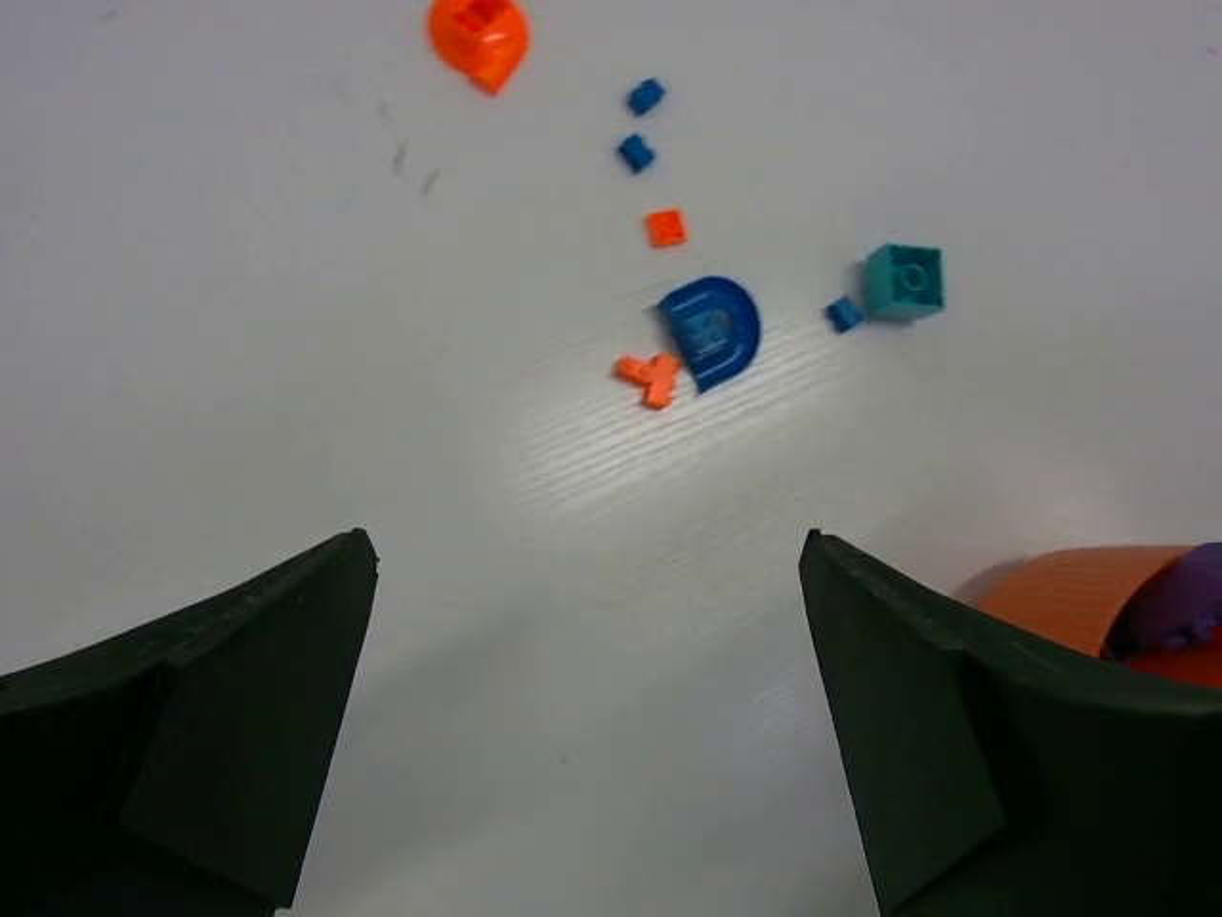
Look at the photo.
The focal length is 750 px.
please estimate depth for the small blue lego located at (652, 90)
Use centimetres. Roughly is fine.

Looks like 36 centimetres.

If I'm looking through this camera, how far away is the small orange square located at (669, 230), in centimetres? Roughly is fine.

Close to 36 centimetres.

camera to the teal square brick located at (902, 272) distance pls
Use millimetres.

The teal square brick located at (902, 272) sits about 364 millimetres away.

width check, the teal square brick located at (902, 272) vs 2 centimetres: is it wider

Yes

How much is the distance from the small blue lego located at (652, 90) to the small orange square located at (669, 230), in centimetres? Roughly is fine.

7 centimetres or so.

